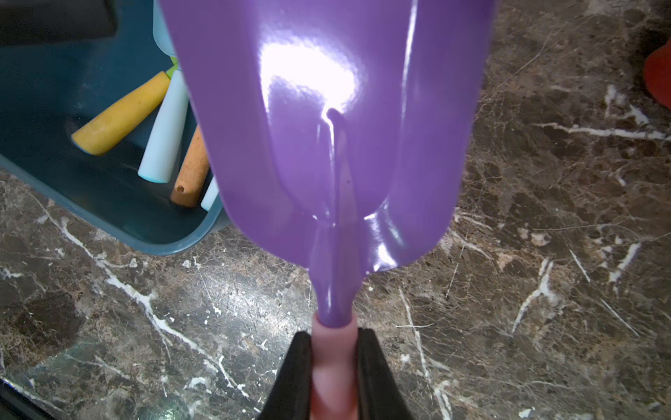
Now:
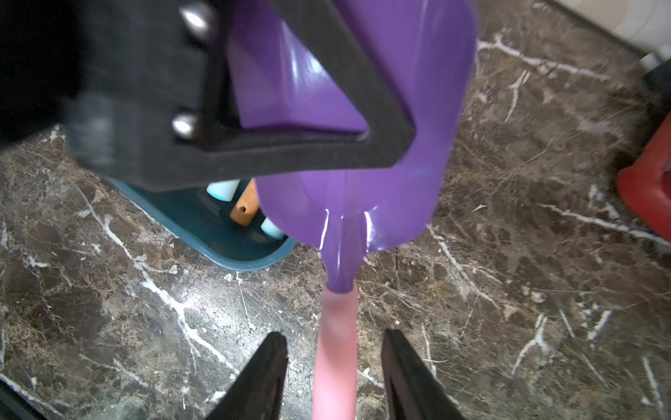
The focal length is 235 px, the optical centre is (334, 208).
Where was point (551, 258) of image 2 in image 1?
[556, 190]
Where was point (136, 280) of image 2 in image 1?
[101, 278]
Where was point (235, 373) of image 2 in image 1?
[209, 359]
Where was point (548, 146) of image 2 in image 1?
[545, 46]
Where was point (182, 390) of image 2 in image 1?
[161, 379]
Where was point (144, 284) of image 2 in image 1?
[108, 281]
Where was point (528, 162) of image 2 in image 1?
[518, 73]
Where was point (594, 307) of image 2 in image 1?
[617, 241]
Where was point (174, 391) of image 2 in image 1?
[154, 381]
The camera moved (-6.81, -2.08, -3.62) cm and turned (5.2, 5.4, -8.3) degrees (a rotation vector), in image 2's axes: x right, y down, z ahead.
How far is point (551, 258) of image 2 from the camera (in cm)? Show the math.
Same point in image 1: (556, 190)
Lens distortion: small
Corrected for the turn = (556, 190) rotated by (-5.2, -5.4, 8.3) degrees = (517, 240)
Disparity in x = 517 - 551 = -34 px
Pixels from centre = 517 - 334 = 183 px
Depth = (focal length · move right - pixels from centre · move ahead) / disparity = (235 · (-6.81) - 183 · (-3.62)) / (-34) = (-1600.35 - (-662.46)) / (-34) = -937.89 / (-34) = 27.6 cm
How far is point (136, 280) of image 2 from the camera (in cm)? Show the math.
Same point in image 1: (101, 278)
Lens distortion: small
Corrected for the turn = (101, 278) rotated by (-5.2, -5.4, 8.3) degrees = (34, 270)
Disparity in x = 34 - 136 = -102 px
Pixels from centre = 34 - 334 = -300 px
Depth = (focal length · move right - pixels from centre · move ahead) / disparity = (235 · (-6.81) - (-300) · (-3.62)) / (-102) = (-1600.35 - 1086) / (-102) = -2686.35 / (-102) = 26.3 cm
